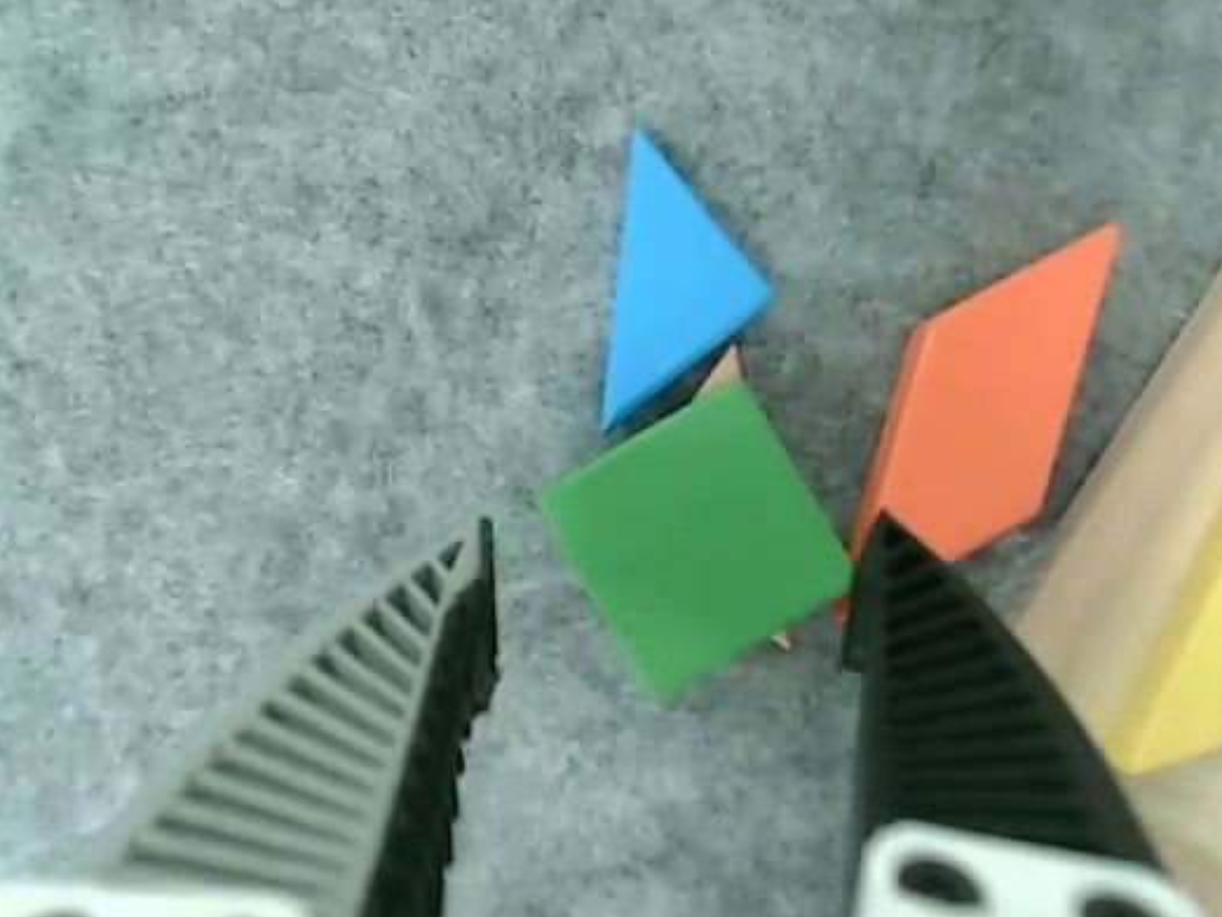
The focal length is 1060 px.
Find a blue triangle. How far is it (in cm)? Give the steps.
Position in the image: (676, 296)
Endpoints: (616, 280), (770, 297)
Size in the image = √((770 - 616)² + (297 - 280)²) = 155 px
Physical size ≈ 2.2 cm
Distance from the camera = focal length × physical size / size in the image = 1060 × 2.2 / 155 = 15.0 cm
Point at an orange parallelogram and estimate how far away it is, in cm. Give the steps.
Position in the image: (990, 399)
Endpoints: (903, 364), (1068, 417)
Size in the image = √((1068 - 903)² + (417 - 364)²) = 173 px
Physical size ≈ 2.4 cm
Distance from the camera = focal length × physical size / size in the image = 1060 × 2.4 / 173 = 14.7 cm
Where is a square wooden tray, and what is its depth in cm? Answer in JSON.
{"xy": [1180, 458], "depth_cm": 15.7}
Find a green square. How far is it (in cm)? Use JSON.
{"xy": [693, 533], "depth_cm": 14.1}
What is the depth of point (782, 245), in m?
0.16
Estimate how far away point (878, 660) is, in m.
0.11
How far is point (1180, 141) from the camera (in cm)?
16.2
